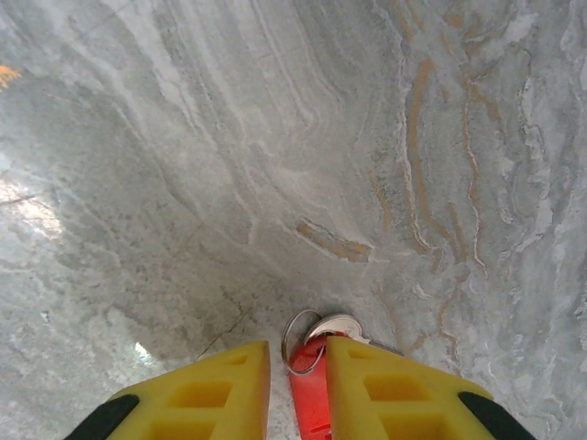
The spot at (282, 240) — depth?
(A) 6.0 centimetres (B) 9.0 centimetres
(B)

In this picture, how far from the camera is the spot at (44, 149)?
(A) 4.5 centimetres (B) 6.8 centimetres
(B)

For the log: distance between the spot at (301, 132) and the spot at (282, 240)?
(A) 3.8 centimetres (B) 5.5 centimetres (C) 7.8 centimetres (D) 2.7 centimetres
(D)

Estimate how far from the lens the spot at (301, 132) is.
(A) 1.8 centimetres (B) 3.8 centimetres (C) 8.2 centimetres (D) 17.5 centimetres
(C)

